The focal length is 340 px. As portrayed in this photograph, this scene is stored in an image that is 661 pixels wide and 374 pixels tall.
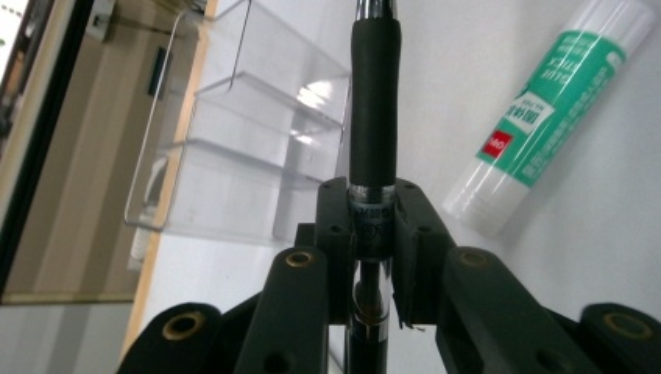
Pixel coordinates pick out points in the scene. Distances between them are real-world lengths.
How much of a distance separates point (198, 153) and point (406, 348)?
5.35 inches

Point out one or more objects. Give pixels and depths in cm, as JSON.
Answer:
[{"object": "black pen", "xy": [374, 102], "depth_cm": 7.5}]

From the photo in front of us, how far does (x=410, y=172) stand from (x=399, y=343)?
8.9 cm

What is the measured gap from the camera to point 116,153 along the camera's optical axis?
1307mm

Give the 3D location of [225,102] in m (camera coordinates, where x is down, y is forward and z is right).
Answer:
(-0.041, 0.163, -0.051)

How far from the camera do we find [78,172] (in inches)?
47.78

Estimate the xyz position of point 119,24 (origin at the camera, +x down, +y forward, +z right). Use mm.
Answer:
(-659, 1353, -854)

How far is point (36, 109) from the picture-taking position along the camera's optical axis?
83.7 cm

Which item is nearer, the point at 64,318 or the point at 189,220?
the point at 189,220

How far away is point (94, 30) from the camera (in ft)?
4.232

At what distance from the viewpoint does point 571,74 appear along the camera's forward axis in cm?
12.1

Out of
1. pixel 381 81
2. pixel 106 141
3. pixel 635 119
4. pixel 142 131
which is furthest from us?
pixel 142 131

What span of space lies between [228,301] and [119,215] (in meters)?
1.264

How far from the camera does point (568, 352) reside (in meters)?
0.046

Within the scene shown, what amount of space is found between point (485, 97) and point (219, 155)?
5.24 inches

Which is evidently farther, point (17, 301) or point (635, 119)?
point (17, 301)

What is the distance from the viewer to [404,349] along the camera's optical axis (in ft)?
0.544

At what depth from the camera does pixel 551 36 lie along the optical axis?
5.99 inches
